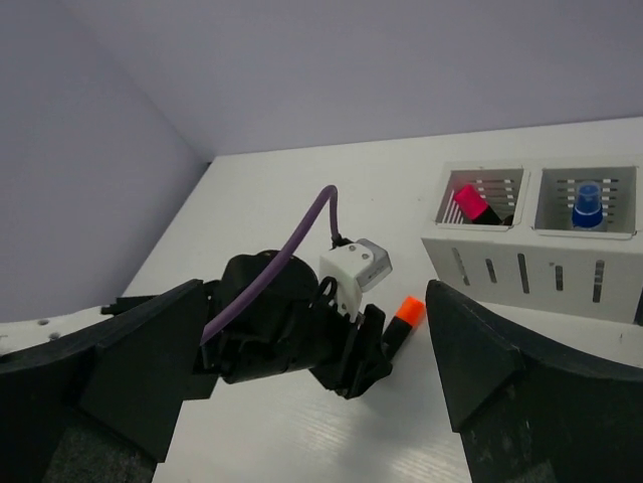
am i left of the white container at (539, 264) yes
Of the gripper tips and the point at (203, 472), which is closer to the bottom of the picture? The point at (203, 472) is nearer the bottom of the picture than the gripper tips.
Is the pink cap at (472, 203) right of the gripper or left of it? Right, judging by the image.
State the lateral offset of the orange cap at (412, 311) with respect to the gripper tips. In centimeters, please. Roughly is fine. My estimate is 11 centimeters to the right.
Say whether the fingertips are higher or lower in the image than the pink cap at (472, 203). The fingertips are lower in the image.
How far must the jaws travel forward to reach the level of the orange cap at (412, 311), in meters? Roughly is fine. About 0.16 meters, forward only.
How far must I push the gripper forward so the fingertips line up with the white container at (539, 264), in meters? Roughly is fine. Around 0.14 meters to go.
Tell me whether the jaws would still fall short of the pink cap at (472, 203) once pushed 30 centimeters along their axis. no
